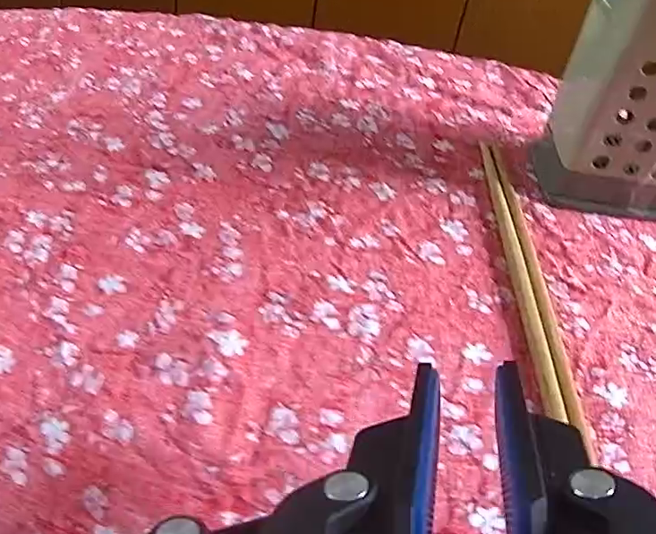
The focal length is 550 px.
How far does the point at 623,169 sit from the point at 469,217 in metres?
0.086

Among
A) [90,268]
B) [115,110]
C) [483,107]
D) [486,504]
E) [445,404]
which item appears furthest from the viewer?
[483,107]

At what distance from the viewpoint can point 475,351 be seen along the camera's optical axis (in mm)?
203

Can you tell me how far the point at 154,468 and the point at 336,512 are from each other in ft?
0.364

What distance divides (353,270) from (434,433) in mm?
134

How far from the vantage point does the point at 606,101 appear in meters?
0.218

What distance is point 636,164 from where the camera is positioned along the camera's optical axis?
0.243 meters

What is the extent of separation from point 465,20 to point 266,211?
1.262 meters

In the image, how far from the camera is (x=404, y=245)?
239mm

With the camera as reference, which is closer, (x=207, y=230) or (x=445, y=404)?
(x=445, y=404)

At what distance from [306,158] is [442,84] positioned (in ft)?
0.391

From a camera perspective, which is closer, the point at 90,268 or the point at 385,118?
the point at 90,268

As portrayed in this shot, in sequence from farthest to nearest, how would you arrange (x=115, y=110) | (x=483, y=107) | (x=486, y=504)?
(x=483, y=107) > (x=115, y=110) > (x=486, y=504)

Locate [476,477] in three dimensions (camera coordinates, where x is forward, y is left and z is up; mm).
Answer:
(169, -46, -70)

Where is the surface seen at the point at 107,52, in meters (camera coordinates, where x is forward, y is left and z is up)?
(0.333, 0.157, 0.139)

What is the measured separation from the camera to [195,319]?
8.01 inches

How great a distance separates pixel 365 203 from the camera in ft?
0.837

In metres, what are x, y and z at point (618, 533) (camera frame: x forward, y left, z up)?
(0.060, -0.037, -0.037)

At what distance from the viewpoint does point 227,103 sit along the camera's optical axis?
301 millimetres

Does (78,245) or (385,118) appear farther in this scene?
(385,118)

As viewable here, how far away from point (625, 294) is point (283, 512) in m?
0.209

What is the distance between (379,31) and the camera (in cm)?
134.4

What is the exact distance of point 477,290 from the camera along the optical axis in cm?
22.4
